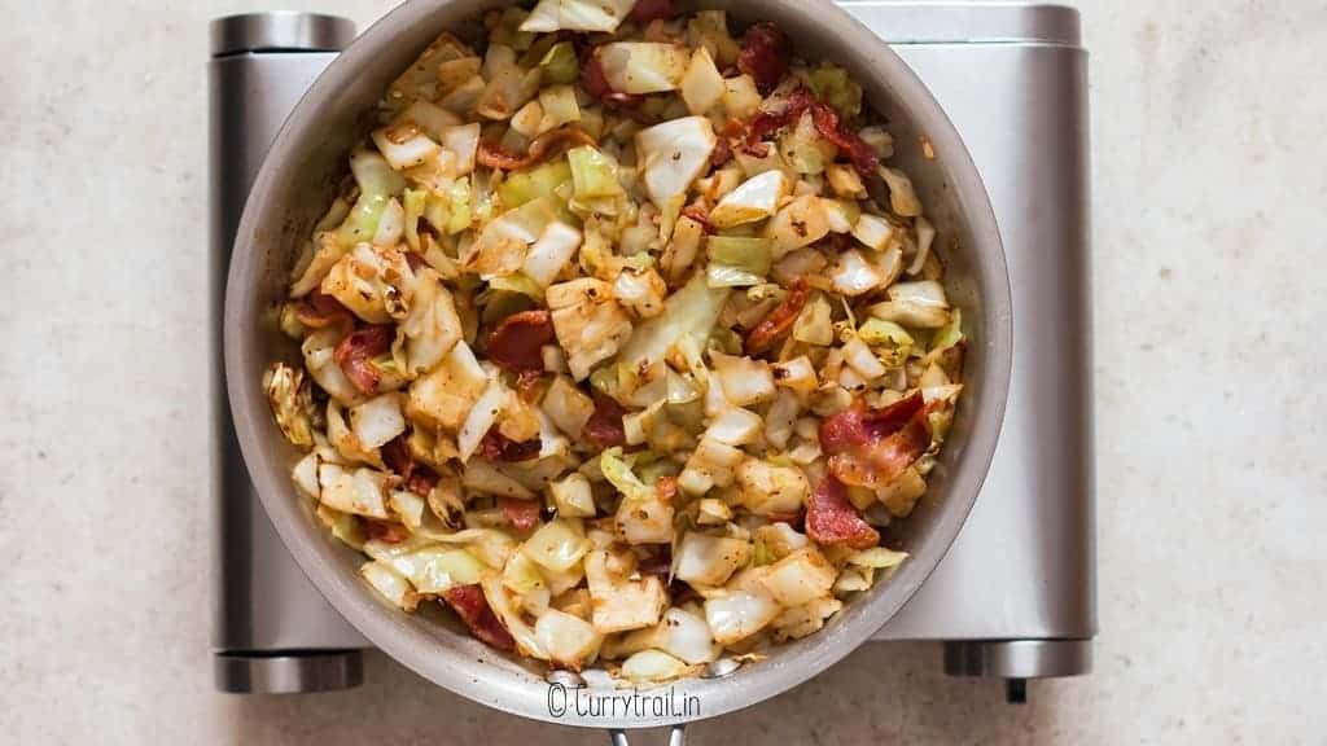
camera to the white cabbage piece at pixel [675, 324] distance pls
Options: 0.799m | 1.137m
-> 0.799m
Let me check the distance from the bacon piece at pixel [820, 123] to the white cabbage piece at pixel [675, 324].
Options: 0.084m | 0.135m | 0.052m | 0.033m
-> 0.084m
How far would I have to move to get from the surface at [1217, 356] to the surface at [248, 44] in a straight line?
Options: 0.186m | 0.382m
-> 0.382m
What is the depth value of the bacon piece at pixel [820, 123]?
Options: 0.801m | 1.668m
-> 0.801m
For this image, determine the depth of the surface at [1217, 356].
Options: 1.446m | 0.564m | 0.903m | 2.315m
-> 0.903m
